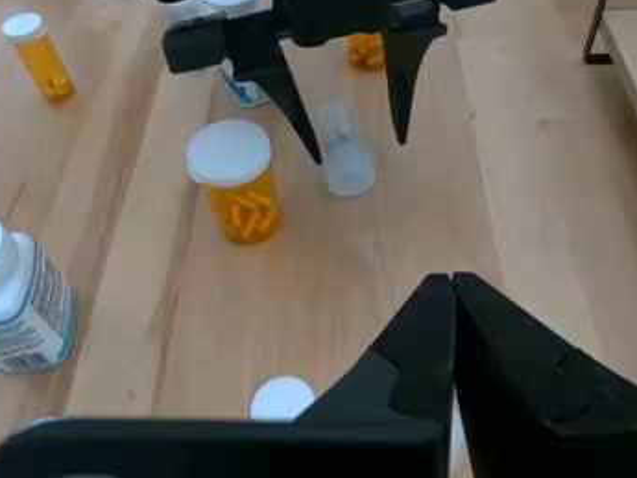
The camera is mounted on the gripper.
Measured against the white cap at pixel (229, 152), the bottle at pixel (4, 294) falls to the left in the image.
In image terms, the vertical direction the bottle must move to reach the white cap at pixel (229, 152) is up.
